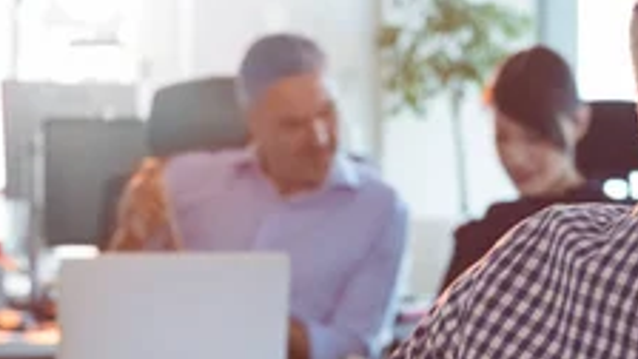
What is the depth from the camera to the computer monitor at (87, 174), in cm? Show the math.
Edge pixels: (92, 118), (93, 246)
Actual span across the view ~ 36.2 cm
Apparent span = sqrt((93 - 92)**2 + (246 - 118)**2) = 128 px
Focal length ~ 2080 px
Distance = focal length * actual span / apparent span = 2080 * 36.2 / 128 = 588.2 cm
